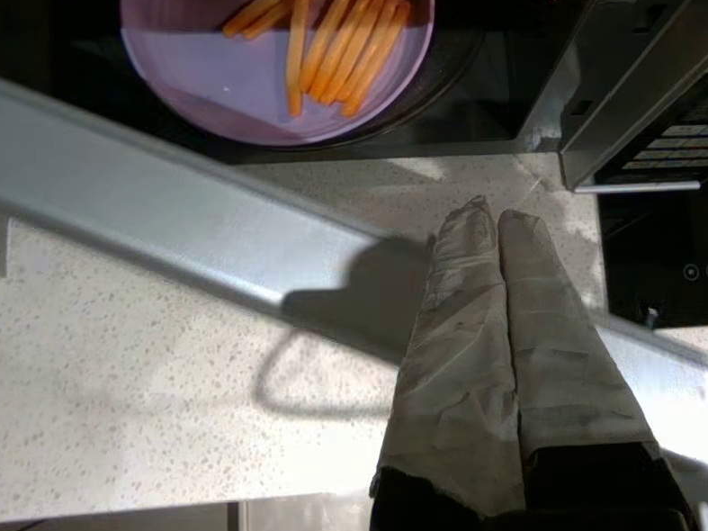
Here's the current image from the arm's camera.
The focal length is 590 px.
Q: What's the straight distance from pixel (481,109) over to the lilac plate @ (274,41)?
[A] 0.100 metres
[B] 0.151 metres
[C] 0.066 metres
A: B
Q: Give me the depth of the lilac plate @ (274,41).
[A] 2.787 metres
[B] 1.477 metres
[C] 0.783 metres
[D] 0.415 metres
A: D
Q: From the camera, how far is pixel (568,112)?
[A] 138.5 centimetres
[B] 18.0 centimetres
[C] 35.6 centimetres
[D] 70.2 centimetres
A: C
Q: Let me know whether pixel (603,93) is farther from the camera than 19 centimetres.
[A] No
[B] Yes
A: B
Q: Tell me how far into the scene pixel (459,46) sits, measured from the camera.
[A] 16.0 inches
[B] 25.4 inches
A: A
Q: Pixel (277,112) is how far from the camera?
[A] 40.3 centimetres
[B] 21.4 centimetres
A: A
